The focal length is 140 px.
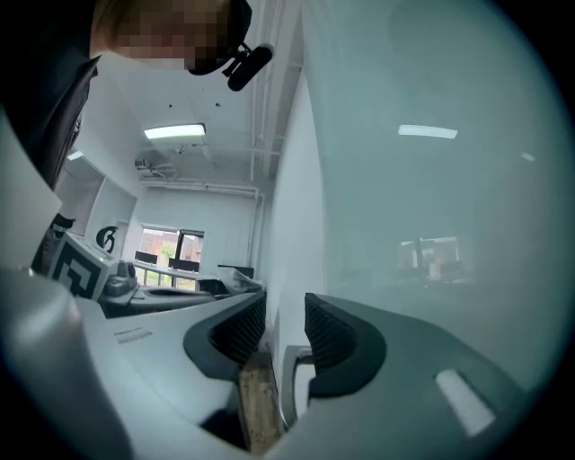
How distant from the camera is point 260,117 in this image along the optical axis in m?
2.02

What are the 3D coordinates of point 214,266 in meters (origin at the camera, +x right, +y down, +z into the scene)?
(-1.635, 0.891, 2.890)

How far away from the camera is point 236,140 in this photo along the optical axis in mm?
2642

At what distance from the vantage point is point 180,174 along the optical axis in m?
3.05

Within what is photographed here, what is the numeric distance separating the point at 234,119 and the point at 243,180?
1504mm

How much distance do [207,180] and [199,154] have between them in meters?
0.79

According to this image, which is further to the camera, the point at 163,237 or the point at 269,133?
the point at 163,237

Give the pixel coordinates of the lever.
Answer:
[292, 378]

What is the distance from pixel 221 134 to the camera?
2460 mm

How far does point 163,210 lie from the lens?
3.01m

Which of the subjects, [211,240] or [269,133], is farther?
[211,240]

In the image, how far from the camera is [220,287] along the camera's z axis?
1.23 m

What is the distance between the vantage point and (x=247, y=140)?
8.677ft

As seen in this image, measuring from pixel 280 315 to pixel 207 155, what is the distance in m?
3.68

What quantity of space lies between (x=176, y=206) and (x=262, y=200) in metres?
2.39

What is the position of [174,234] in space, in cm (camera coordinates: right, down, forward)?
(-295.0, 18.6, 306.8)

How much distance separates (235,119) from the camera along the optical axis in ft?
7.06

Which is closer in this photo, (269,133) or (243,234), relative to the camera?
(269,133)
